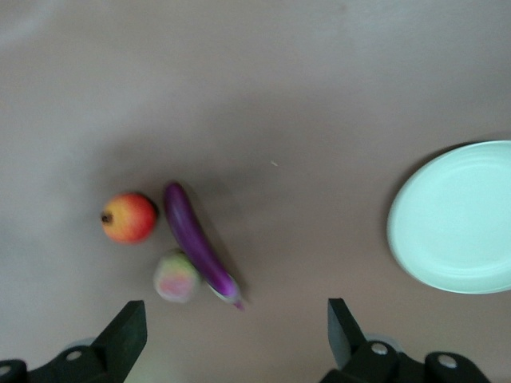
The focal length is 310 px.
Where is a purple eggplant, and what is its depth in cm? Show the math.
Position in the image: (185, 227)
Edge pixels: (187, 255), (209, 243)
Size in pixels = √((209 − 187)² + (255 − 243)²) = 25 px
True size ≈ 4.0 cm
Depth = focal length × true size ÷ size in pixels = 310 × 4.0 ÷ 25 = 49.6 cm
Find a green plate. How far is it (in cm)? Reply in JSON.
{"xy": [449, 225], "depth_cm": 43.1}
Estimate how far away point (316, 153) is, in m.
0.44
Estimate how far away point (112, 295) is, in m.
0.61
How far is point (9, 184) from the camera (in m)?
0.55
